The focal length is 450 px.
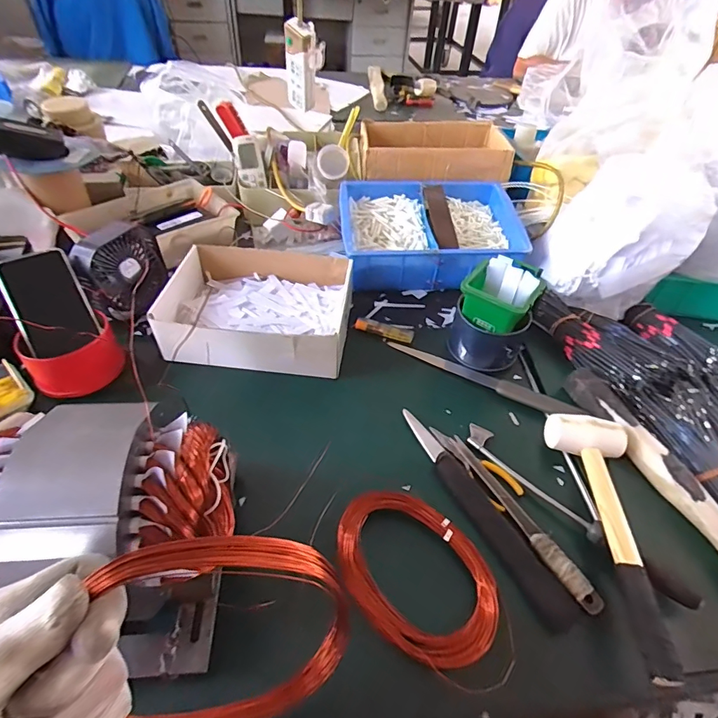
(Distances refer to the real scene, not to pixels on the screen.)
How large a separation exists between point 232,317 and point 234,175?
1.292 ft

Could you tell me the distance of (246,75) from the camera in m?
1.360

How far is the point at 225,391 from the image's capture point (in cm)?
57.4

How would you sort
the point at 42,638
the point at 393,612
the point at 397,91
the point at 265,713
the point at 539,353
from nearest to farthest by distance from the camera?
the point at 42,638
the point at 265,713
the point at 393,612
the point at 539,353
the point at 397,91

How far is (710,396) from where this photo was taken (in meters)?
0.576

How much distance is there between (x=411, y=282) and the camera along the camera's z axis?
0.725 m

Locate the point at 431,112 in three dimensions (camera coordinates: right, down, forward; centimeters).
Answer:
(22.1, -75.1, 136.3)

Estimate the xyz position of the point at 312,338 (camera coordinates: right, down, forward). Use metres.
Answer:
(-0.057, -0.024, 0.543)

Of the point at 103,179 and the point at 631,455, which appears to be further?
the point at 103,179

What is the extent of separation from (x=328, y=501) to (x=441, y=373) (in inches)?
9.84

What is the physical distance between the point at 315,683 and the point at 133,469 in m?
0.174

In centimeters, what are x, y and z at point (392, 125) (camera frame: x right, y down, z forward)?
(6.6, -46.1, 88.6)

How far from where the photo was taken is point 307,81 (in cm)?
90.6

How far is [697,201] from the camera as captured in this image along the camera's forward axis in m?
0.565

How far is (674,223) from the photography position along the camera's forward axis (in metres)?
0.592

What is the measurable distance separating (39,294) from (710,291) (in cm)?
98.0

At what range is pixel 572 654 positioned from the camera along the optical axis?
43.4 centimetres

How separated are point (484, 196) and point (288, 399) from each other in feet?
1.770

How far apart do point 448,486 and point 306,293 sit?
0.338 metres

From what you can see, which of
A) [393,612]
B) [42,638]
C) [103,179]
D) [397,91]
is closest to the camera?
[42,638]

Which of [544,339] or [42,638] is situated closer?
[42,638]

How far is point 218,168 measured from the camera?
0.889m

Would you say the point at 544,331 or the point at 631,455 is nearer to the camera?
the point at 631,455
